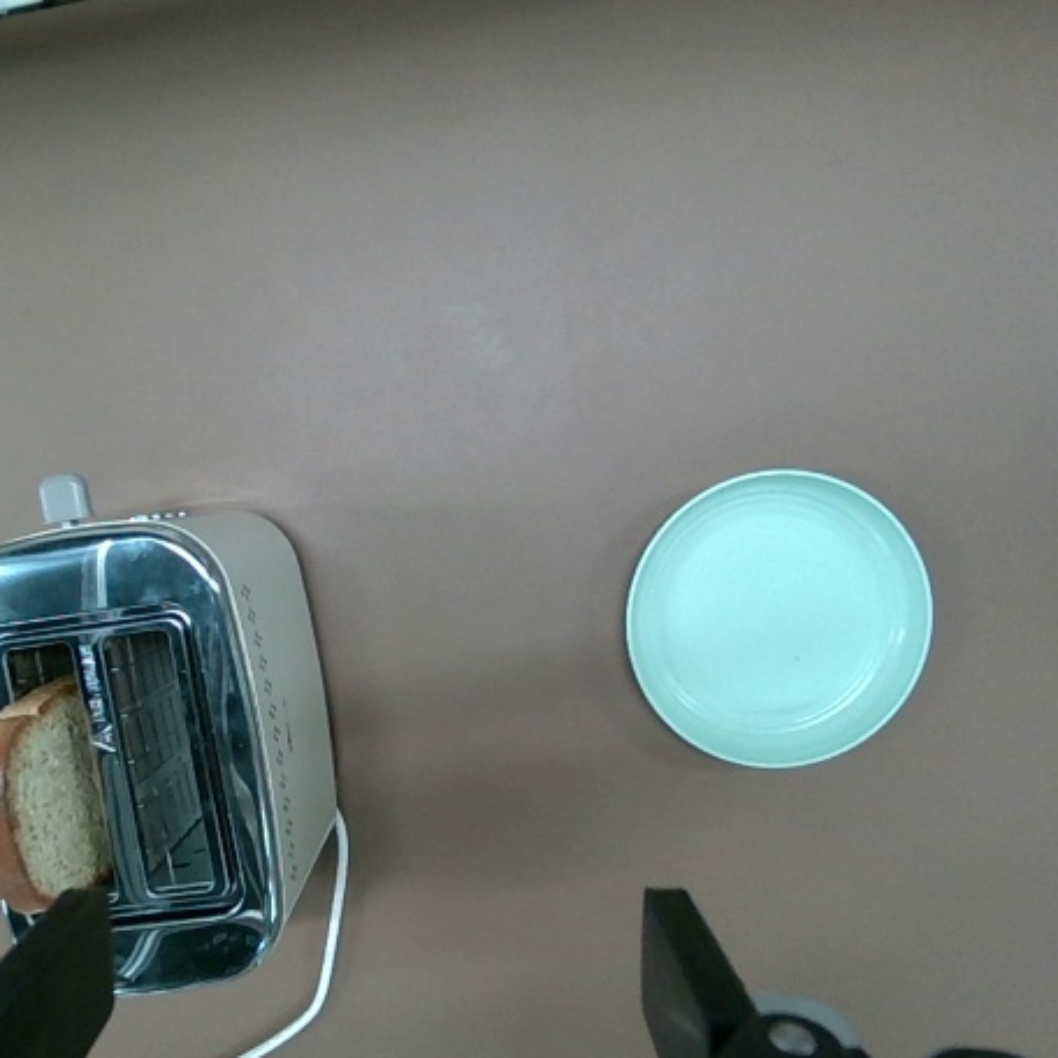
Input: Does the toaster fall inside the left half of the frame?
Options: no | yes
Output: yes
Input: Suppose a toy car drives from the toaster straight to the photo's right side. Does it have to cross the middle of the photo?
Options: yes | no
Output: yes
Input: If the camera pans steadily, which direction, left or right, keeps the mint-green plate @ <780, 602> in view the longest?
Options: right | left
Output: right
